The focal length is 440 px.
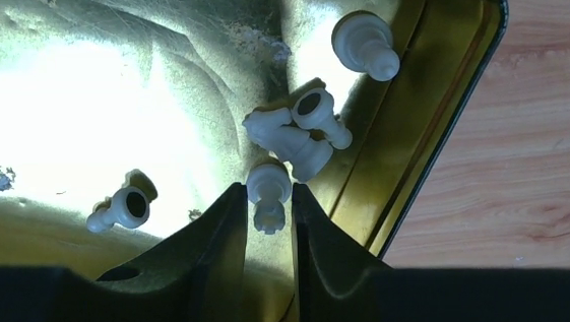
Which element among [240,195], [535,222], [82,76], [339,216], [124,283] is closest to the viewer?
[124,283]

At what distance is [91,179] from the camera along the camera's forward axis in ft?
0.55

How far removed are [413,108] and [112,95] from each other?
10.4cm

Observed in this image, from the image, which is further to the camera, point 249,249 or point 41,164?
point 249,249

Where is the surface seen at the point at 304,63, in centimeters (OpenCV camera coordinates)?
(0.7, -3.5, 15.4)

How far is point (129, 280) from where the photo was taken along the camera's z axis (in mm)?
67

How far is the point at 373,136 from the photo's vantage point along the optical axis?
0.16m

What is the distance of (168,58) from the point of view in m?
0.15

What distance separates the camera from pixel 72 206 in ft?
0.57

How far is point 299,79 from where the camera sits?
0.16 m

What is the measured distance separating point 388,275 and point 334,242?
5.9 cm

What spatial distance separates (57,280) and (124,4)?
0.419ft

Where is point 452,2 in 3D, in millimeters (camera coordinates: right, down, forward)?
(51, -48, 129)

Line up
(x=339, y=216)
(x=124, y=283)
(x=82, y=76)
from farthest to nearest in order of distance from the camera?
(x=339, y=216) → (x=82, y=76) → (x=124, y=283)

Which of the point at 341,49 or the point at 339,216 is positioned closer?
the point at 341,49

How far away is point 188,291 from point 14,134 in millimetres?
130

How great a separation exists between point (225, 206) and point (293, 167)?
4.8cm

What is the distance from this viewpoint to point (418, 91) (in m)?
0.14

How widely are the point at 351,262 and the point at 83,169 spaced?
0.407 feet

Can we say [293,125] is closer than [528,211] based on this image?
Yes

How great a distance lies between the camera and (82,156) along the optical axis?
16.4 centimetres

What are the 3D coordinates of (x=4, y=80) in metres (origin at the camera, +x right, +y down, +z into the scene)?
(-0.097, -0.028, 0.150)

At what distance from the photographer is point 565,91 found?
0.556 ft
